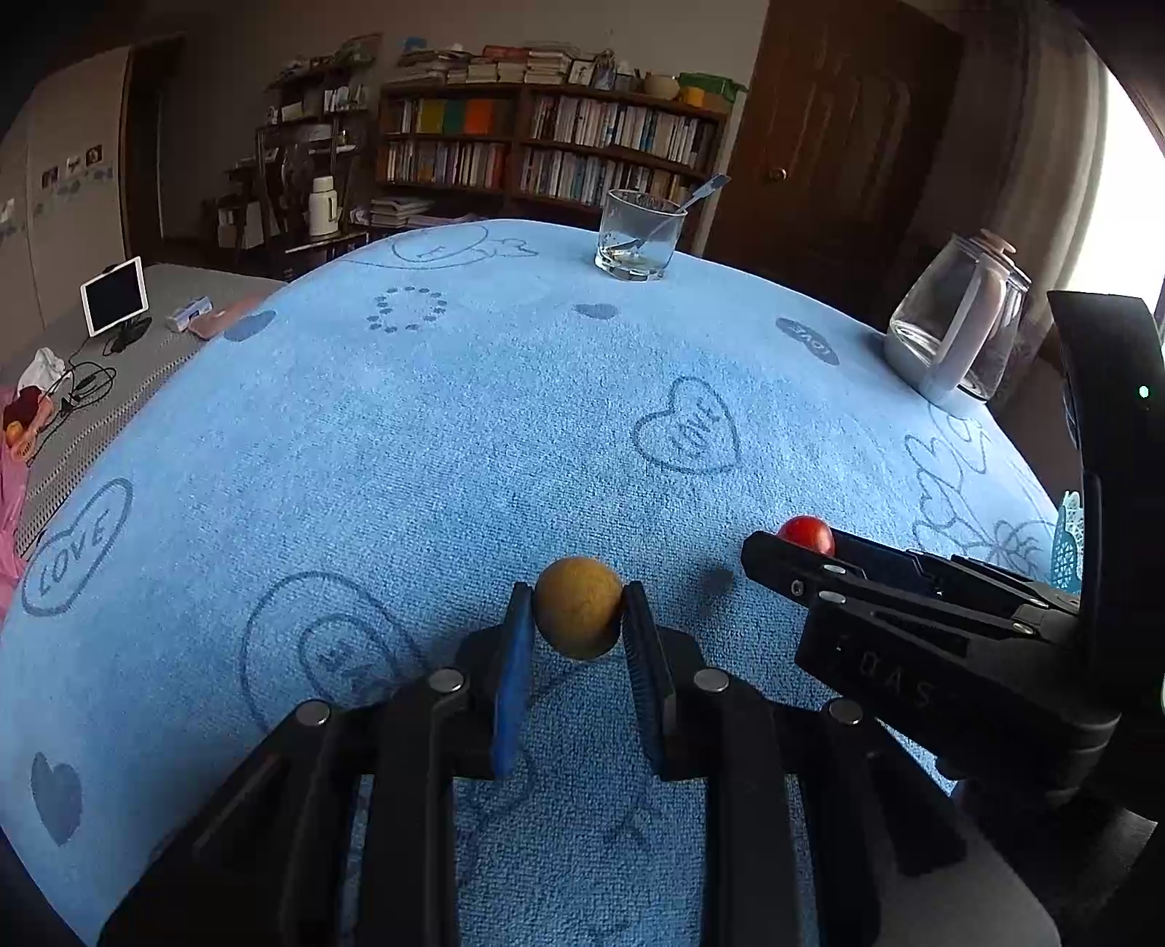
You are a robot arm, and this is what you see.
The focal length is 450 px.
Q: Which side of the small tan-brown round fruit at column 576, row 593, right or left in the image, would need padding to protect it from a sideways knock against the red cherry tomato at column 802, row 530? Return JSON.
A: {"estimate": "right"}
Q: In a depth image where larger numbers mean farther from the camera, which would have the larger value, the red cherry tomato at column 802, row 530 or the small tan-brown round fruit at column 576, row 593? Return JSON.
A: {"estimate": "the red cherry tomato"}
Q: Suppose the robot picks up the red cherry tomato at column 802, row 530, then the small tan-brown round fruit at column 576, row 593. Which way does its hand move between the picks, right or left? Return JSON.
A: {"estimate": "left"}
